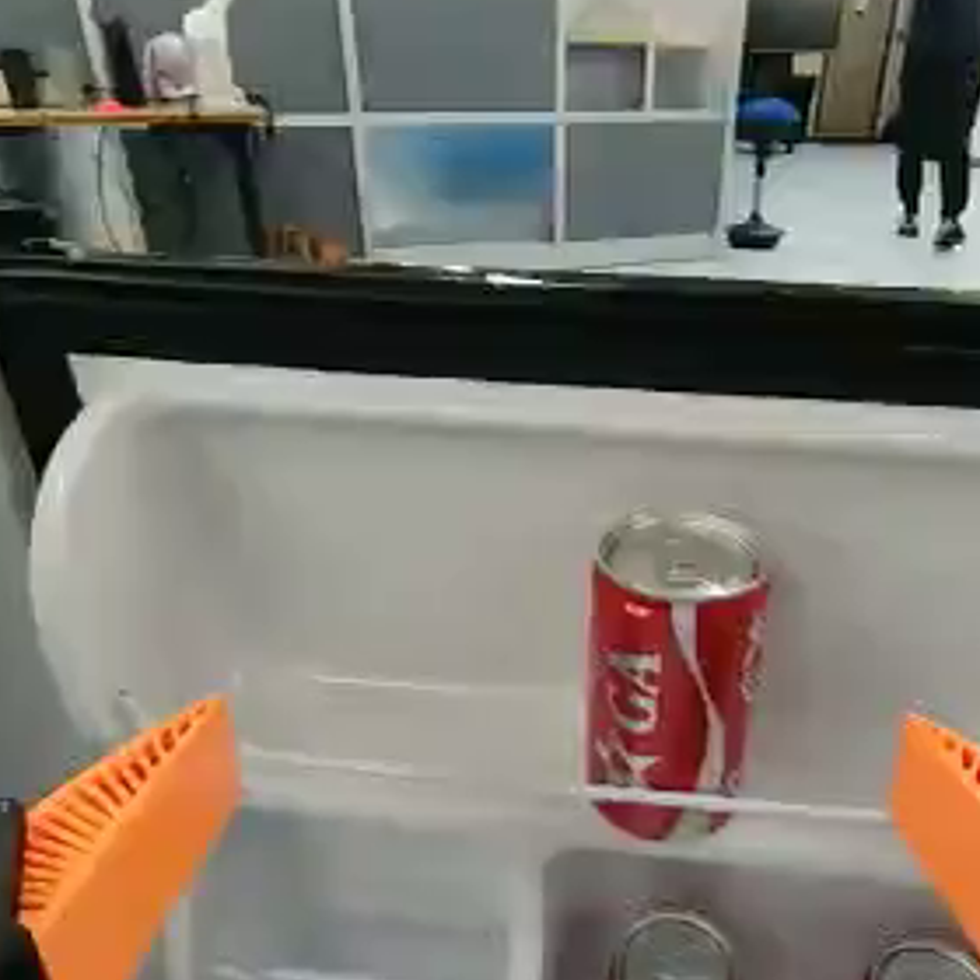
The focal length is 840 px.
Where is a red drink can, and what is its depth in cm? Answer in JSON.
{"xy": [677, 582], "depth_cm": 24.9}
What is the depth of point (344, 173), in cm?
325.9
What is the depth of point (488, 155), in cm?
348.7
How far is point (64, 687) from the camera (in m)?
0.27
